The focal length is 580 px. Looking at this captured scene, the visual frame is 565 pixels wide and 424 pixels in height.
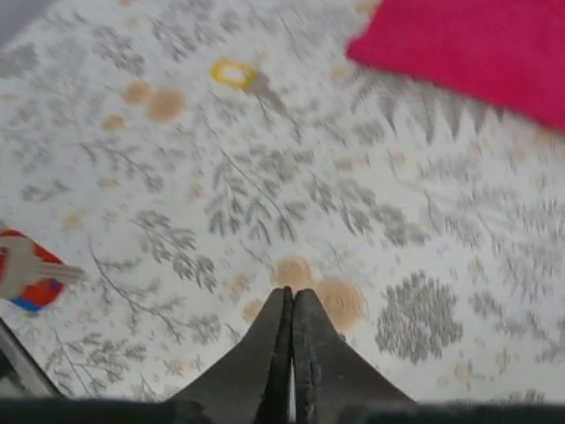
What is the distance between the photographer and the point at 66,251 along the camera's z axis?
496 millimetres

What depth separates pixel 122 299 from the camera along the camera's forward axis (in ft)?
1.50

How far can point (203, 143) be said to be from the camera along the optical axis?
0.51 meters

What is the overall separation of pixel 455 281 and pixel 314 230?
112mm

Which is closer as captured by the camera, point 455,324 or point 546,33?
point 455,324

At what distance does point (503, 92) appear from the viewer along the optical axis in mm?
436

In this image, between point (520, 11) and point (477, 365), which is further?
point (520, 11)

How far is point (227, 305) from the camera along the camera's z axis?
0.43 metres

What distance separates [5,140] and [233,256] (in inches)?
11.67

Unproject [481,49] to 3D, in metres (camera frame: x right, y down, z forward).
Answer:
(0.158, -0.129, 0.454)

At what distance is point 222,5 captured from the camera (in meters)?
0.59

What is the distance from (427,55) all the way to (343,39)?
0.09 m

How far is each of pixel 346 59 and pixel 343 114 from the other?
60 mm

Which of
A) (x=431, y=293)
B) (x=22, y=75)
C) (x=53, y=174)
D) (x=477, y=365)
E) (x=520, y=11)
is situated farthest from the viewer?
(x=22, y=75)

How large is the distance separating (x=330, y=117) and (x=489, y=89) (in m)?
0.13

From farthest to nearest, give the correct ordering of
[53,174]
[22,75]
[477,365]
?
[22,75] > [53,174] > [477,365]

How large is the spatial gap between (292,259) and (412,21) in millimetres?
230

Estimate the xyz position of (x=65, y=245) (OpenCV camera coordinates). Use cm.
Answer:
(-18.7, 2.9, 49.9)

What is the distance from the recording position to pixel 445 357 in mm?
369

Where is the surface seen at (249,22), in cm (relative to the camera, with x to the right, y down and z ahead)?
(-3.2, -18.5, 57.2)

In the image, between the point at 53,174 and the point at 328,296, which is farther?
the point at 53,174

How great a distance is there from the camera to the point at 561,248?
0.38 m

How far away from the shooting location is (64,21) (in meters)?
0.65
